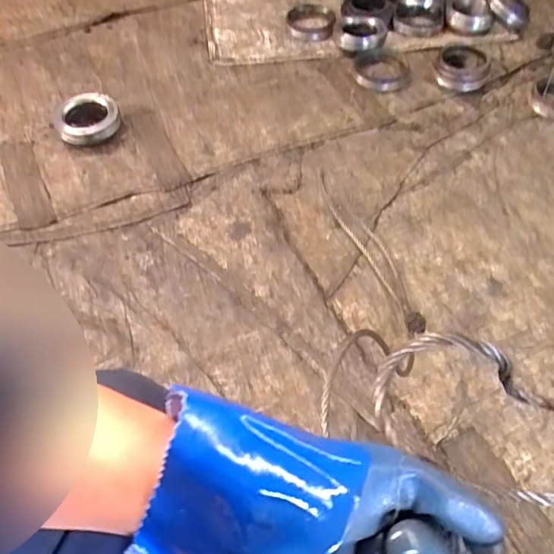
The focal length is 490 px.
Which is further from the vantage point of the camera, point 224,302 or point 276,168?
point 276,168

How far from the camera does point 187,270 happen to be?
100.2 centimetres

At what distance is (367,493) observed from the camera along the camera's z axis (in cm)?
27.3

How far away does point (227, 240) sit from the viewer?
104.7cm

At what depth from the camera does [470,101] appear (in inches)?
49.38

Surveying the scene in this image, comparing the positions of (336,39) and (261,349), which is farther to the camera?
(336,39)

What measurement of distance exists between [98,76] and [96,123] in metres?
0.256

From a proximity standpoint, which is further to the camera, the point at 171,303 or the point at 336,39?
the point at 336,39

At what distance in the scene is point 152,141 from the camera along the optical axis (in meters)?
1.251

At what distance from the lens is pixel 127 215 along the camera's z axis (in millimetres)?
1101

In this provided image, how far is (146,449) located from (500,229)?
96.0 cm

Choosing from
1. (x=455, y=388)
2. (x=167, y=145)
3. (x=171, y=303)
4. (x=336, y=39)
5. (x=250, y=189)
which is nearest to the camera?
(x=455, y=388)

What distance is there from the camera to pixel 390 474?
0.275m

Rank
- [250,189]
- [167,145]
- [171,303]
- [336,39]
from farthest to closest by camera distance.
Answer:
[336,39] → [167,145] → [250,189] → [171,303]

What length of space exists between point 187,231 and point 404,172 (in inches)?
20.28

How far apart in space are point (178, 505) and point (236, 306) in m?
0.678

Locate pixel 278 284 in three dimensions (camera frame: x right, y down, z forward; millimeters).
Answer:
(4, 14, 977)

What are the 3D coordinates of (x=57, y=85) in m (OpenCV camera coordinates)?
(-0.635, -0.554, 1.429)

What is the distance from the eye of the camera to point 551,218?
41.78 inches

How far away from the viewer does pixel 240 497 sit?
0.854 ft

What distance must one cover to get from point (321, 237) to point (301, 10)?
2.615ft

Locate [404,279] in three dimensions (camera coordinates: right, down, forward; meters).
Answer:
(0.251, 0.005, 0.978)

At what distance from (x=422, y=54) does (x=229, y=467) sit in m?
1.353
